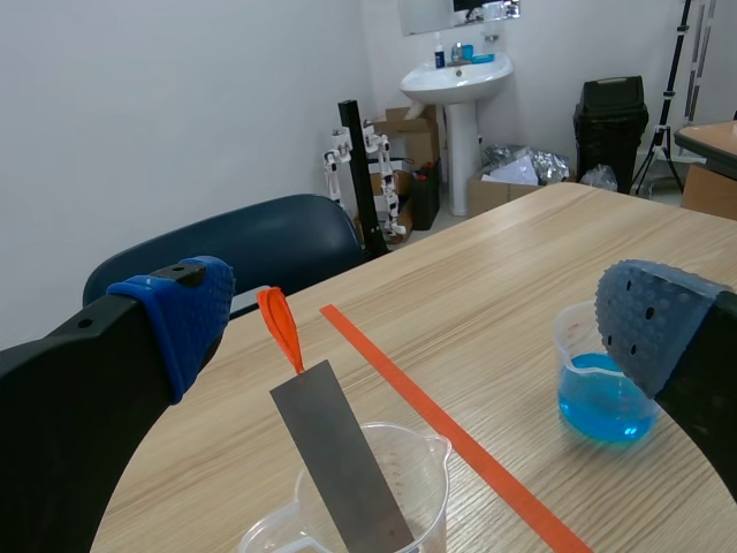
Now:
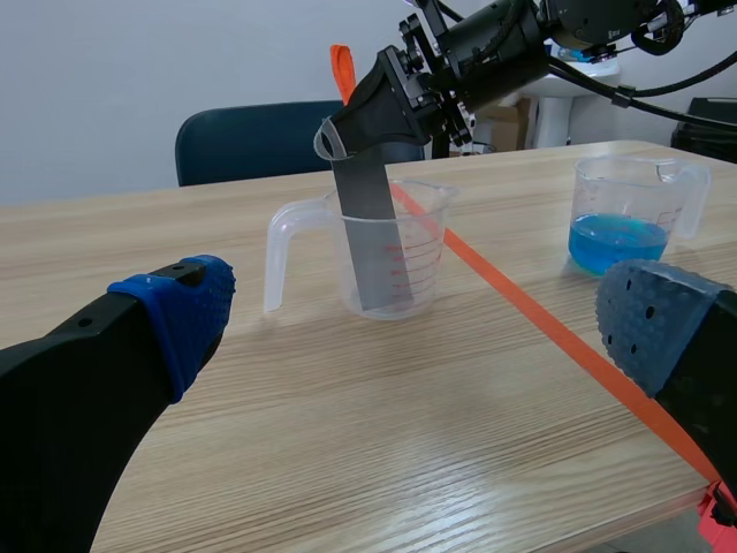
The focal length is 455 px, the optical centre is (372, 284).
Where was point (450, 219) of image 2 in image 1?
[419, 369]
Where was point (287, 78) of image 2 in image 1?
[187, 153]
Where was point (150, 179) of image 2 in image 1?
[59, 297]
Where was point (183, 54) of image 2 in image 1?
[65, 157]
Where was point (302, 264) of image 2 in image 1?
[277, 504]
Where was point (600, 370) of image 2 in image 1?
out of view
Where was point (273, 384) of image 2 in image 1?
out of view
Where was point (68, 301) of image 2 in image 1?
out of view
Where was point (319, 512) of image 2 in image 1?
out of view
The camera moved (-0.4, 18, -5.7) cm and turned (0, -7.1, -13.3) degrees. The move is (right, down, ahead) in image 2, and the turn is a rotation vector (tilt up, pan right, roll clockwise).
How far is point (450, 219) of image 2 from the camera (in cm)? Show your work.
Same point in image 1: (419, 369)
Lens distortion: small
With the camera's turn undone = (419, 369) rotated by (0, 7.1, 13.3) degrees = (455, 386)
Shift in y = 386 - 219 = 167 px
Pixels from centre = 386 - 284 = 102 px
Depth = (focal length * move down - pixels from centre * move ahead) / shift = (455 * 18 - 102 * (-5.7)) / 167 = (8190 - (-581.4)) / 167 = 8771.4 / 167 = 52.5 cm
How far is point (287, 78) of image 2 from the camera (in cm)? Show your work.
Same point in image 1: (187, 153)
Lens distortion: small
With the camera's turn undone = (187, 153) rotated by (0, 7.1, 13.3) degrees = (283, 127)
Shift in y = 127 - 78 = 49 px
Pixels from centre = 127 - 284 = -157 px
Depth = (focal length * move down - pixels from centre * move ahead) / shift = (455 * 18 - (-157) * (-5.7)) / 49 = (8190 - 894.9) / 49 = 7295.1 / 49 = 148.9 cm
